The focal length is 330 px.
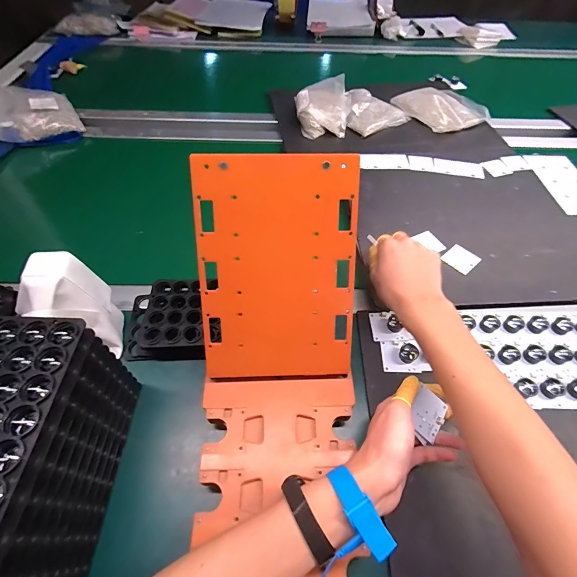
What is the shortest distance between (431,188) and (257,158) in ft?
1.412

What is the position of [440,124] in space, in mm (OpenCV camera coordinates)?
(337, -363, 735)

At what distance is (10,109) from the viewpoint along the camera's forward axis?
728mm

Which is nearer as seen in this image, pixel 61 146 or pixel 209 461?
pixel 209 461

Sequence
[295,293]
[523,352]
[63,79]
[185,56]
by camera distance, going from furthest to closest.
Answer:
[185,56] > [63,79] > [523,352] > [295,293]

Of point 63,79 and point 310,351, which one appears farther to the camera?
point 63,79

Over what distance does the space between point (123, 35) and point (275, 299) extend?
3.797 feet

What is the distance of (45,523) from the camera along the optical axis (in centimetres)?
25.2

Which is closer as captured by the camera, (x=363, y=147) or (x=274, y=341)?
(x=274, y=341)

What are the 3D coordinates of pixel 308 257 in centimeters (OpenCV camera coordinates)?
(2.1, -3.2, 34.3)

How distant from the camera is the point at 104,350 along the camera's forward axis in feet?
1.070

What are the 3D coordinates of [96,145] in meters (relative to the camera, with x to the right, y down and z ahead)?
(-0.422, -0.314, 0.733)

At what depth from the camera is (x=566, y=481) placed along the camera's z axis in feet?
0.733

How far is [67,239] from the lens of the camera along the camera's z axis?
79.6cm

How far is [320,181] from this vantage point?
0.321 m

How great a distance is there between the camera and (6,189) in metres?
0.678

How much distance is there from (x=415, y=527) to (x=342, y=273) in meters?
0.264

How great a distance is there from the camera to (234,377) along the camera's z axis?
1.231 ft

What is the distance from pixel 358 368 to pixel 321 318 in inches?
4.40

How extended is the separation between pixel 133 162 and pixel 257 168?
1.953ft

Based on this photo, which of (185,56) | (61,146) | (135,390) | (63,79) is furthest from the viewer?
(185,56)

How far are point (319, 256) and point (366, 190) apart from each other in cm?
29.9

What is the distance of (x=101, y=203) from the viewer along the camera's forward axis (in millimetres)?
795
